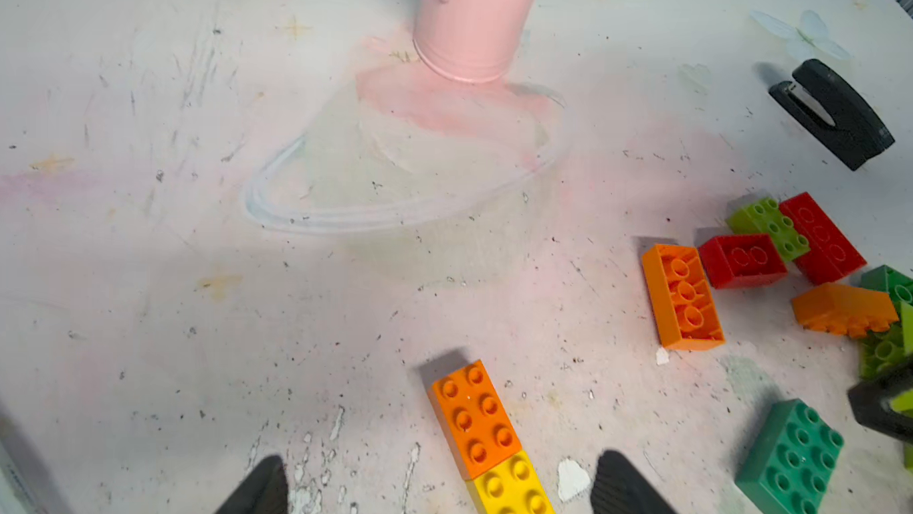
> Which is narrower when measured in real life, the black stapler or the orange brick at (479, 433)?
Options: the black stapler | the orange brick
the orange brick
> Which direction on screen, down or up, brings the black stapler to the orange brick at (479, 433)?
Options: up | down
down
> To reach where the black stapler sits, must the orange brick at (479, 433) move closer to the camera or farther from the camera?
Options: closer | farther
farther
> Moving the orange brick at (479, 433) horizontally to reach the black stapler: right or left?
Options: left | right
right
